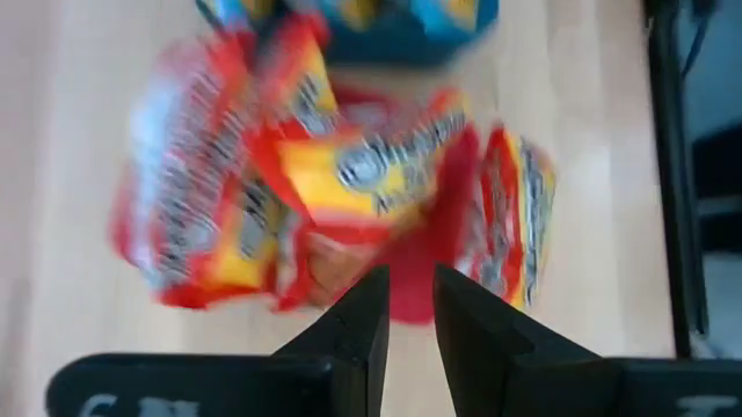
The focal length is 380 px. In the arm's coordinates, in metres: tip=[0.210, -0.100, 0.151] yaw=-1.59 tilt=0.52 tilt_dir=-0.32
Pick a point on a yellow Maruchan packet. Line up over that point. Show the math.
Yellow Maruchan packet: pixel (248, 244)
Spot straight below the gripper: (351, 272)
Offset right in the image ≈ -0.056 m
Offset up in the image ≈ 0.013 m
Image right, in the arm's axes = (cos(yaw), sin(yaw)) = (cos(-1.59), sin(-1.59)) = (-0.019, -1.000)
Image up, in the arm's axes = (-sin(yaw), cos(yaw)) = (1.000, -0.019)
Move = offset right × image right + offset up × image up = -0.056 × (-0.019, -1.000) + 0.013 × (1.000, -0.019) = (0.014, 0.056) m
Target = tip + move = (0.210, -0.100) + (0.014, 0.056) = (0.224, -0.044) m
Distance to move = √(0.014² + 0.056²) = 0.058 m
Already lined up (within 0.02 m)? 0.058 ≥ 0.02, so no
